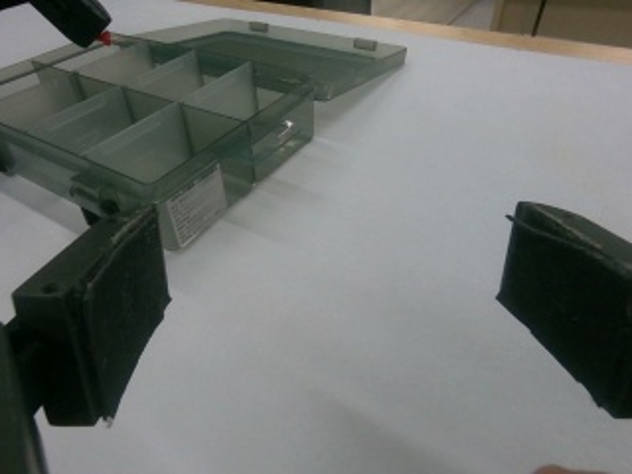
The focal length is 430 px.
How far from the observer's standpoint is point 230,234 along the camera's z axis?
0.21 m

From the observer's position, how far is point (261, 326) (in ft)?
0.57

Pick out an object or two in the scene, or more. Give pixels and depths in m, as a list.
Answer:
- box [153, 127]: 0.217 m
- red pin [105, 38]: 0.256 m

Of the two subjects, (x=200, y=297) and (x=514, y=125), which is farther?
(x=514, y=125)

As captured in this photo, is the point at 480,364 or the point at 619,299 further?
the point at 480,364

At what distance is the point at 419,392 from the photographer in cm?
15.1

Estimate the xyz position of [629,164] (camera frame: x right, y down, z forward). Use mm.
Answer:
(176, -41, 245)

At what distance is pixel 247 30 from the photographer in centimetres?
43.3

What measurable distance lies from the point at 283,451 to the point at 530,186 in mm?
186

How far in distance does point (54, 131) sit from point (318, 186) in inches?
5.69

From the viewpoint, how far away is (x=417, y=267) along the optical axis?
0.19 meters

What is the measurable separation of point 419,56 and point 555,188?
198 millimetres

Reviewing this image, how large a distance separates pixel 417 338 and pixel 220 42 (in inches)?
14.22

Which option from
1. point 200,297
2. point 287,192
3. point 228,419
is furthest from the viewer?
point 287,192

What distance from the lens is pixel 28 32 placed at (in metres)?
0.47

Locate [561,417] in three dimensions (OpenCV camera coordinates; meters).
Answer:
(0.081, 0.060, 0.143)

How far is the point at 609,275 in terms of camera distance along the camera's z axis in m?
0.07

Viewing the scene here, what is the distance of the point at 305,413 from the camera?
146 mm
